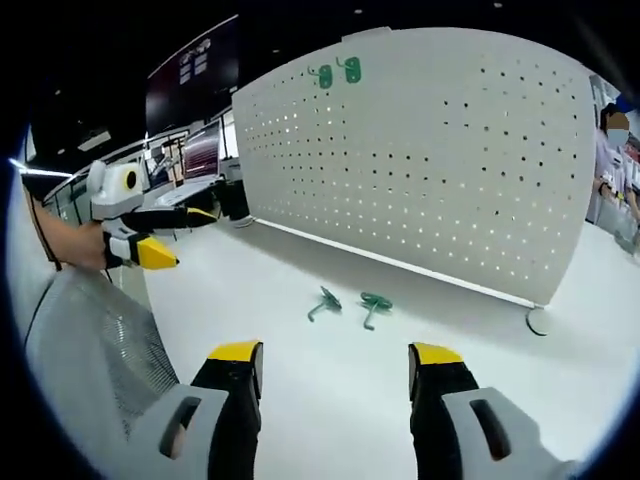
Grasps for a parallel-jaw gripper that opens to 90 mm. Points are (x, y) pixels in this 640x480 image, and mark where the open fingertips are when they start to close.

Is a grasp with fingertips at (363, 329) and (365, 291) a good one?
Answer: Yes

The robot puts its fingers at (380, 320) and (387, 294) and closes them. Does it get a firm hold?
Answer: Yes

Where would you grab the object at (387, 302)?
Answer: [[349, 292], [405, 316]]

